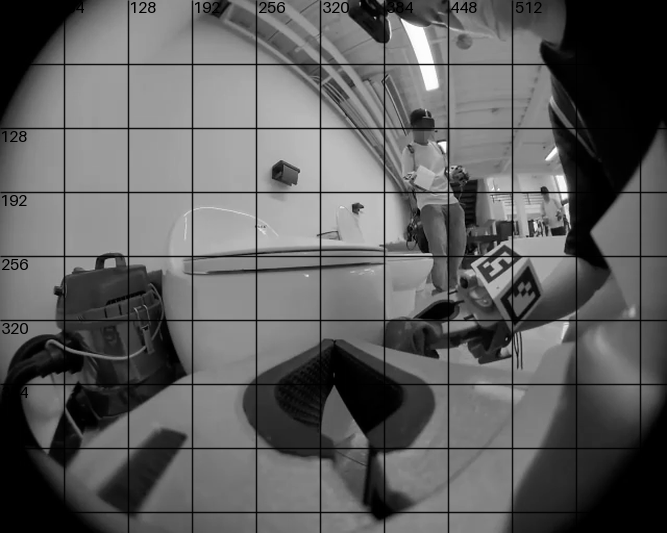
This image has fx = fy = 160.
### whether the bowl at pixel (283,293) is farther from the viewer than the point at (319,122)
no

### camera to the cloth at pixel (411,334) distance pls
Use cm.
17

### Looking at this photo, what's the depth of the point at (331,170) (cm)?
156

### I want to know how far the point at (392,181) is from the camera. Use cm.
390

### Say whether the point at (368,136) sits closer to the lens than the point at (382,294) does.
no

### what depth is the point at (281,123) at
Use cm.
100

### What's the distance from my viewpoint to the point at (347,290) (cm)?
16

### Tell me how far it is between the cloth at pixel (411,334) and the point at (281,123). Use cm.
159

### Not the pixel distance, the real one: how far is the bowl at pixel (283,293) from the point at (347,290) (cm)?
7

